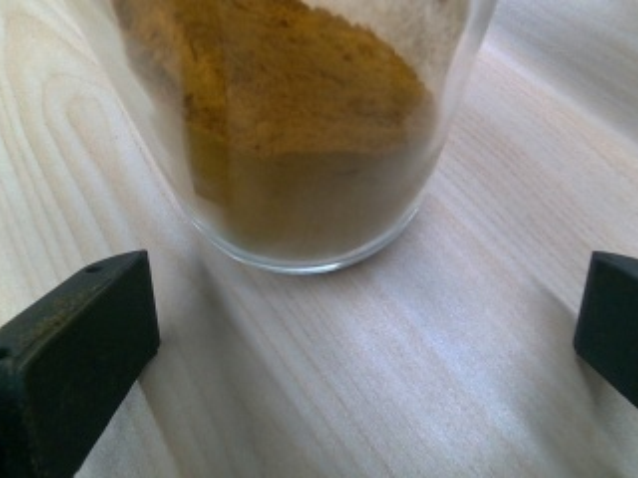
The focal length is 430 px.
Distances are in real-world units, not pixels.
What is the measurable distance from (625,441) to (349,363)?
0.223 ft

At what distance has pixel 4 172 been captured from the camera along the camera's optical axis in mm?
141

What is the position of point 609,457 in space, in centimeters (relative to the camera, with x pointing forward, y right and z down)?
(10.0, 6.8, 5.2)

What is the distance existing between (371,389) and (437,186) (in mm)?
64

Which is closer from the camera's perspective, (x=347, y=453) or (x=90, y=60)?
(x=347, y=453)

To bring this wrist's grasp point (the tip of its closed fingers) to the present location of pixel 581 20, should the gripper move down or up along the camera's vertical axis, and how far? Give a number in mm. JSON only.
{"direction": "up", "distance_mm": 92}

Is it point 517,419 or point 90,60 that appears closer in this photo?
point 517,419

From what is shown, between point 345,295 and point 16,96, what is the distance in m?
0.138

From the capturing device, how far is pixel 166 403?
10.8cm

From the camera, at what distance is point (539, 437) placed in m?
0.103

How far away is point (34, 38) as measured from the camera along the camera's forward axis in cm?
16.8

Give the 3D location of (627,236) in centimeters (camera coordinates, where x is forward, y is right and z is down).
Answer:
(12.5, 9.1, -0.1)

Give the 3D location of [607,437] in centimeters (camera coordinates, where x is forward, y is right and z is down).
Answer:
(10.2, 6.9, 4.8)

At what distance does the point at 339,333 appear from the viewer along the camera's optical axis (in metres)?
0.115

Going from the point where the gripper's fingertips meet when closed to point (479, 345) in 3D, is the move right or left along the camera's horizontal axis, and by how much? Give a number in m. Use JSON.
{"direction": "right", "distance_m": 0.031}

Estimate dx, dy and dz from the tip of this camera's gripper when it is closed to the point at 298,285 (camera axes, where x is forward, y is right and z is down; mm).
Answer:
(9, -17, 7)

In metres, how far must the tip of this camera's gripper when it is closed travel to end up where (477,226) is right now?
0.041

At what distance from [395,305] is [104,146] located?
0.107 metres

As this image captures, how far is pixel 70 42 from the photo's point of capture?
167 mm

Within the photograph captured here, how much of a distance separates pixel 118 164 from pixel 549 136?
14.1 cm

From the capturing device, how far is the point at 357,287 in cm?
12.0

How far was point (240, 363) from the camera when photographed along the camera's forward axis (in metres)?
0.112

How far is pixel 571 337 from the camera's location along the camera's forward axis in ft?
0.369

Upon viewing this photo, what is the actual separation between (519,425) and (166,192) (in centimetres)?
11.8

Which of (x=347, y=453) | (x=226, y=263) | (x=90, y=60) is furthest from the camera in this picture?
(x=90, y=60)

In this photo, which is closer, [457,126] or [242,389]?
[242,389]

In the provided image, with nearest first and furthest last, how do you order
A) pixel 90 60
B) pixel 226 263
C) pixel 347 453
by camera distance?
pixel 347 453 → pixel 226 263 → pixel 90 60
